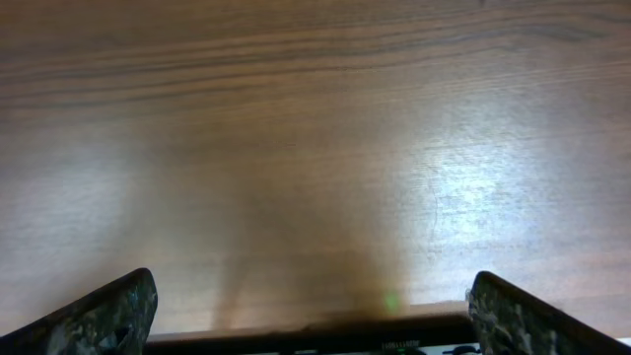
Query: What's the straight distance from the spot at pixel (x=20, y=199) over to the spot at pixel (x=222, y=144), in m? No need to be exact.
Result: Around 0.21 m.
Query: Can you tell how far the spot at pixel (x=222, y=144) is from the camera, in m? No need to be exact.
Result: About 0.27 m from the camera.
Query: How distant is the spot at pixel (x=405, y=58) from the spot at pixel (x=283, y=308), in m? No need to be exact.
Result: 0.30 m
